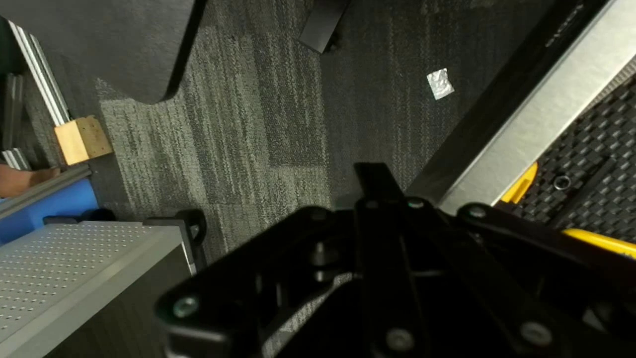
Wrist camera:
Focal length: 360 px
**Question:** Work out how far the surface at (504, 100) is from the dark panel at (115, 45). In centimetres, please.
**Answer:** Just about 24.6 centimetres.

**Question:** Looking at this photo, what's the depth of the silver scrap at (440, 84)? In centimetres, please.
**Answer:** It's roughly 85.4 centimetres from the lens.

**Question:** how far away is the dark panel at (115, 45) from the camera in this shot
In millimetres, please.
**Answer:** That's 249 millimetres.

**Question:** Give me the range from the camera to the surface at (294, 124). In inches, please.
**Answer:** The surface at (294, 124) sits about 38.8 inches away.

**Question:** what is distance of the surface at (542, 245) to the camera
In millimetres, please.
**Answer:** Depth: 108 millimetres.

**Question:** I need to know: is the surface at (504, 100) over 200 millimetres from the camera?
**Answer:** No.

